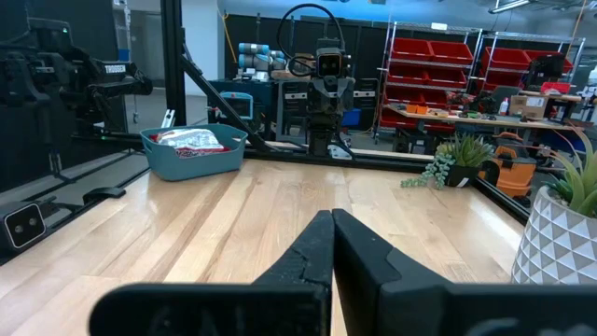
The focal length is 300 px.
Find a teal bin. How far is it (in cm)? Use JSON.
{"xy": [191, 160], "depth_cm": 58.8}
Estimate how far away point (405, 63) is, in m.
3.607
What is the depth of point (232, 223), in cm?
45.8
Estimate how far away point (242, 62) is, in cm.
274.6
